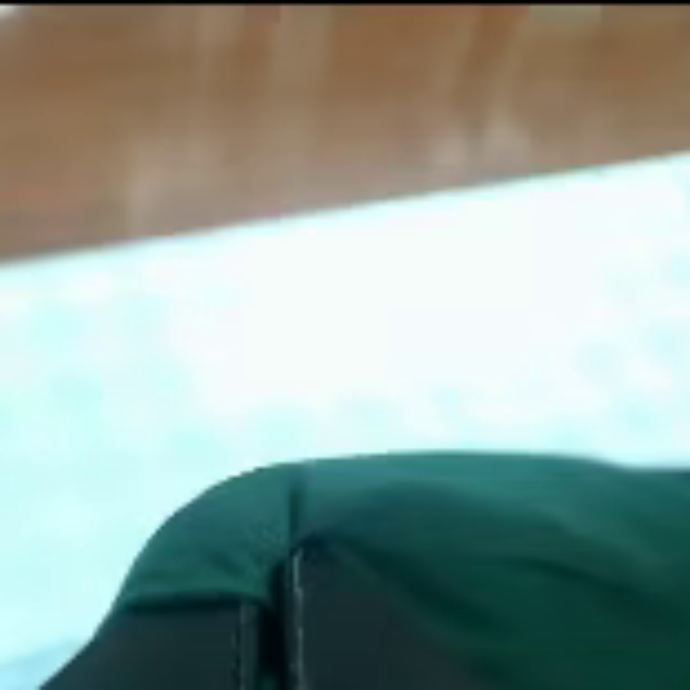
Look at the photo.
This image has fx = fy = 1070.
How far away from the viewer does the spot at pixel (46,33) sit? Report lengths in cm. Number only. 111.9
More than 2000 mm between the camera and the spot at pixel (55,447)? No
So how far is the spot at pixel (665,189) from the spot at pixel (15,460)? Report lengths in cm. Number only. 72.5
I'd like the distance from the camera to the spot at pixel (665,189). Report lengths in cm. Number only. 114.7
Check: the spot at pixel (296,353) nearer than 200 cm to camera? Yes
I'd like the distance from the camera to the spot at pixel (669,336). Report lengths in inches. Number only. 39.7
